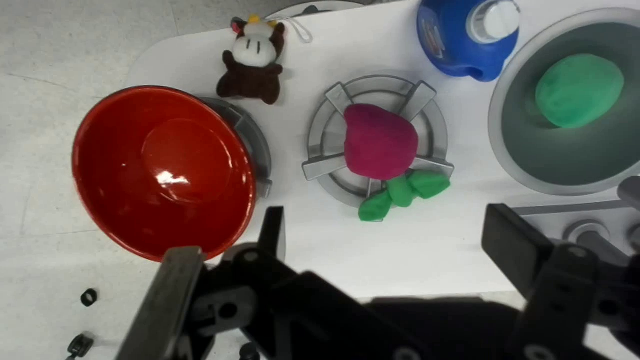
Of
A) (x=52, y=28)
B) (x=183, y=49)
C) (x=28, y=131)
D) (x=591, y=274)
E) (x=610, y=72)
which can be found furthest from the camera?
(x=28, y=131)

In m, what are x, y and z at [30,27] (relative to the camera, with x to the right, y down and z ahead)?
(-0.647, -0.342, 0.814)

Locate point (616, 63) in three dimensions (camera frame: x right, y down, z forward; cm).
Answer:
(24.9, -10.0, 31.0)

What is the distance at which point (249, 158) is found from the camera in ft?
1.032

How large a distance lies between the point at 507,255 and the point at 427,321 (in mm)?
72

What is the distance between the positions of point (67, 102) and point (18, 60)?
13.7 centimetres

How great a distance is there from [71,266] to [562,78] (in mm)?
1170

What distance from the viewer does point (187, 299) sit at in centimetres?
9.4

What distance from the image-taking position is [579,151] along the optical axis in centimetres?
33.6

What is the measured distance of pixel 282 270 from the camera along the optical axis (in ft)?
0.353

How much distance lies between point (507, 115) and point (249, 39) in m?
0.242

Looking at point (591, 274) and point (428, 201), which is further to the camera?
point (428, 201)

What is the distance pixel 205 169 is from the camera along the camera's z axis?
0.372 m

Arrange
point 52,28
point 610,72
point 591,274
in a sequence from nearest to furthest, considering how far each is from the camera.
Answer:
point 591,274
point 610,72
point 52,28

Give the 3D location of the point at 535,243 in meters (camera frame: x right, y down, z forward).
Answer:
(0.074, 0.021, 0.127)

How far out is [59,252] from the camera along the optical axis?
991mm

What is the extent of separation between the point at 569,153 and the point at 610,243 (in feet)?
0.280

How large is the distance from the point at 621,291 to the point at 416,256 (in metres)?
0.287

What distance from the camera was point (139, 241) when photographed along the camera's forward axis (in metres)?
0.342

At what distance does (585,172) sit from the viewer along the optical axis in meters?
0.339

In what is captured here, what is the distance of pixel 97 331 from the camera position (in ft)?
3.492

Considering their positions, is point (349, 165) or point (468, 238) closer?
point (349, 165)
